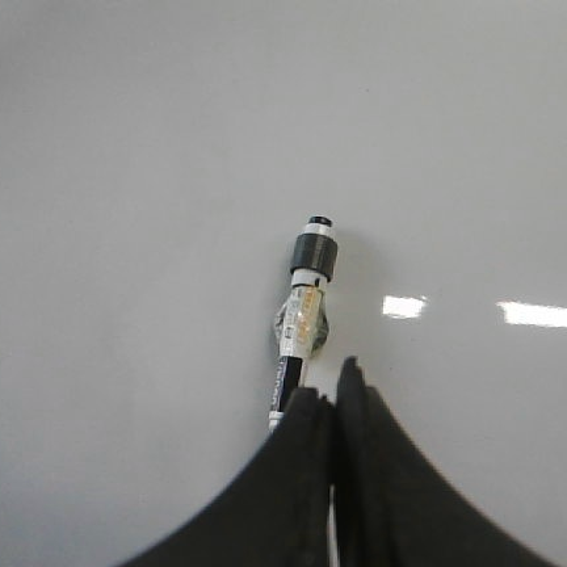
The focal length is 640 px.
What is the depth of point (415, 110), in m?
0.375
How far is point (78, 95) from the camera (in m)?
0.376
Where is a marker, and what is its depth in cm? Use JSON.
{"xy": [301, 324], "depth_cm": 33.9}
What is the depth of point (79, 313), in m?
0.359
